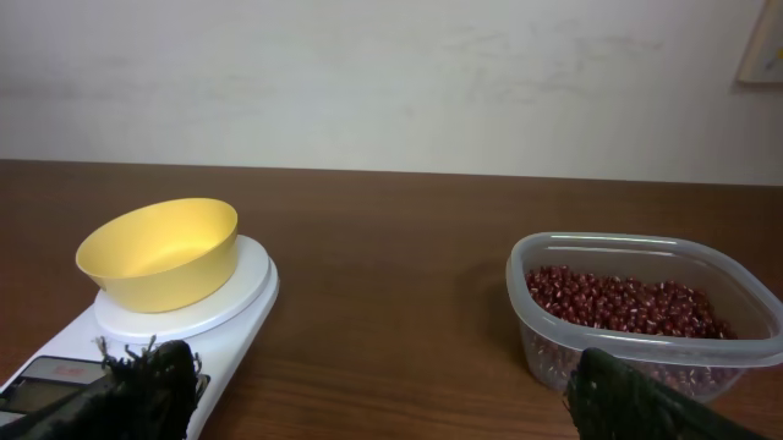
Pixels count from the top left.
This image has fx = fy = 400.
- depth reading for the white scale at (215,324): 305 mm.
- sideways offset of the pale-yellow bowl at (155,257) from fingertips: 214 mm to the left.
- lateral move to align with the white scale: 134 mm to the left.
- the pale-yellow bowl approach-axis distance ahead of gripper: 241 mm.
